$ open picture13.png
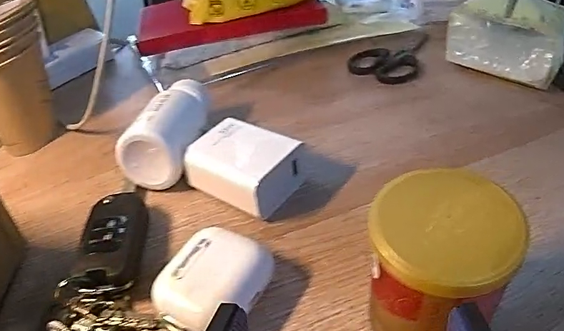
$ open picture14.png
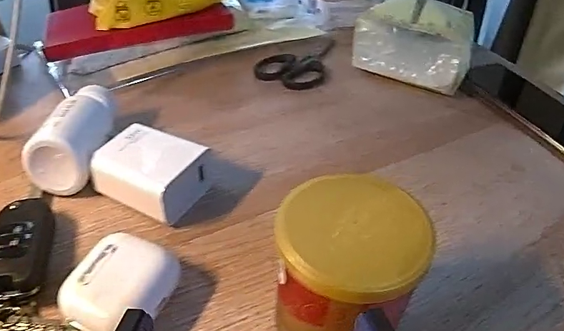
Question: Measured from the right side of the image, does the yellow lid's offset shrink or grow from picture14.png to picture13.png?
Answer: Shrink

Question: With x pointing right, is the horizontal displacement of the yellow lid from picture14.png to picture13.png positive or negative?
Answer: Positive

